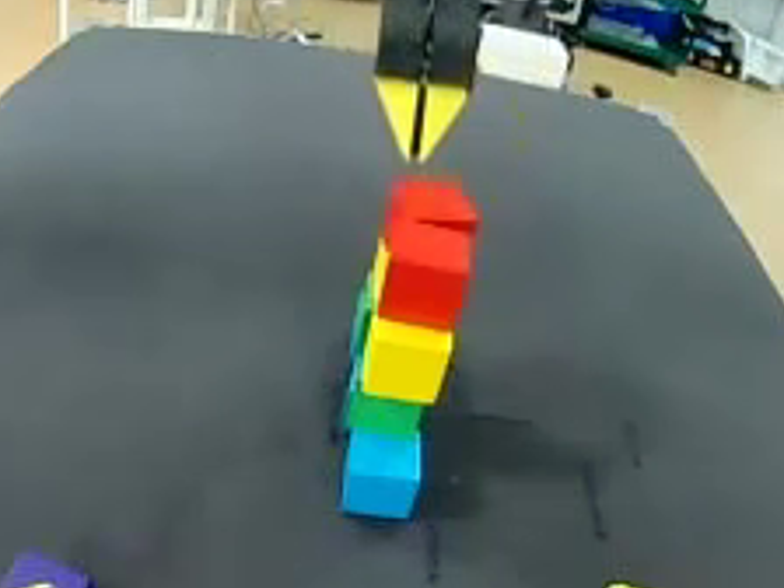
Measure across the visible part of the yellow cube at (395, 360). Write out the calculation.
Real span ~ 3.3 cm
Endpoints: (365, 354), (447, 372)
Apparent span = sqrt((447 - 365)**2 + (372 - 354)**2) = 84 px
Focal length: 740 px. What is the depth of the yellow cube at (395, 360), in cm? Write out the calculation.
Distance from the camera = focal length * real span / apparent span = 740 * 3.3 / 84 = 29.1 cm
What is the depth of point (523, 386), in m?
0.406
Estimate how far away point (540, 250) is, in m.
0.520
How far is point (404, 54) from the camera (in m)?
0.310
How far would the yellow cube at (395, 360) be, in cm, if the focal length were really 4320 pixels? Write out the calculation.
Distance from the camera = focal length * real span / apparent span = 4320 * 3.3 / 84 = 169.7 cm
